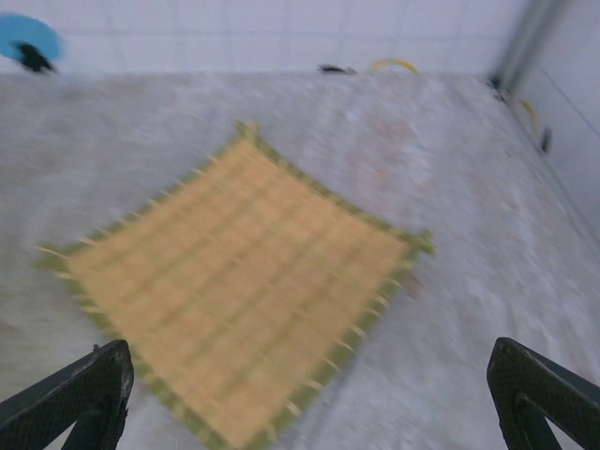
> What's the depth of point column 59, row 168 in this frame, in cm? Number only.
35.6
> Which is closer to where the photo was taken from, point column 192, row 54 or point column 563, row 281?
point column 563, row 281
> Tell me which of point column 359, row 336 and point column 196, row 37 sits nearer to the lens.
point column 359, row 336
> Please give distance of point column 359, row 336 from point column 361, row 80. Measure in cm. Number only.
34.0
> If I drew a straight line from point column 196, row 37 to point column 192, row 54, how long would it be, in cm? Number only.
2.3
